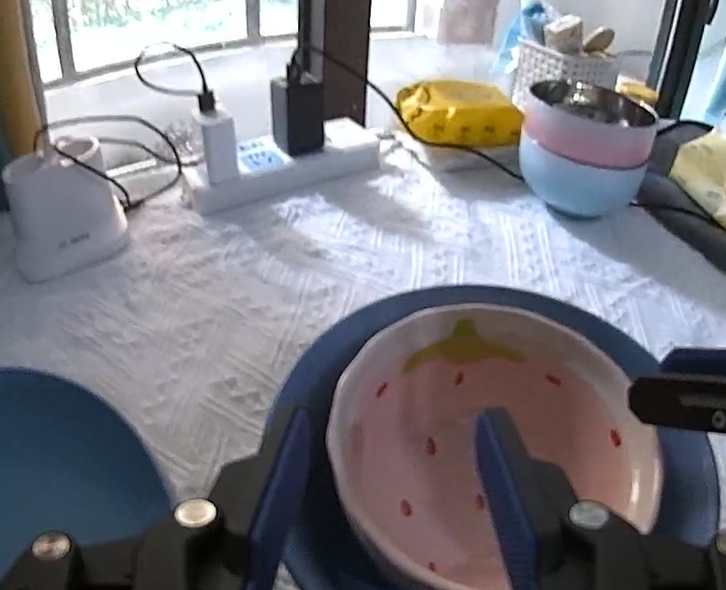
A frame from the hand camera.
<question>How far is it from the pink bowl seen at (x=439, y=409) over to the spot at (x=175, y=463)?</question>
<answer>13.8 cm</answer>
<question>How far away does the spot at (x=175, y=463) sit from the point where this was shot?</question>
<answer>23.7 cm</answer>
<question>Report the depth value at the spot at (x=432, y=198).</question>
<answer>44.3 cm</answer>
